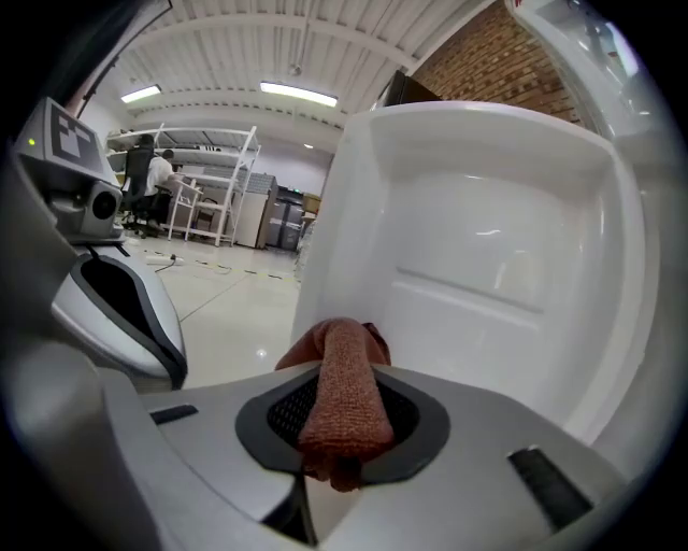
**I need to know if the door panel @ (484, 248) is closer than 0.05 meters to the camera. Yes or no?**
No

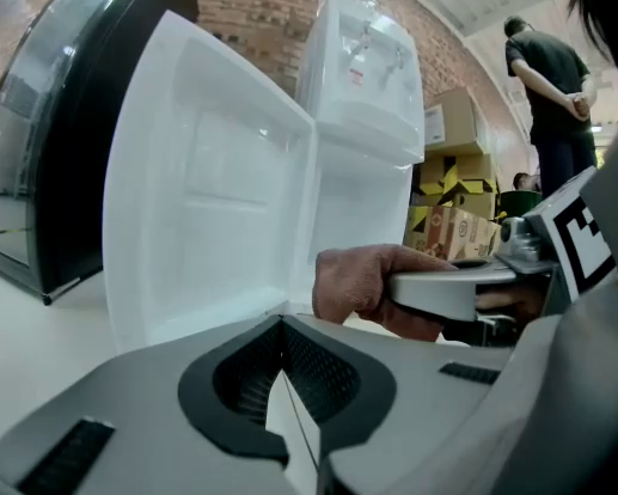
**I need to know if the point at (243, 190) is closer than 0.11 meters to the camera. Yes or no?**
No

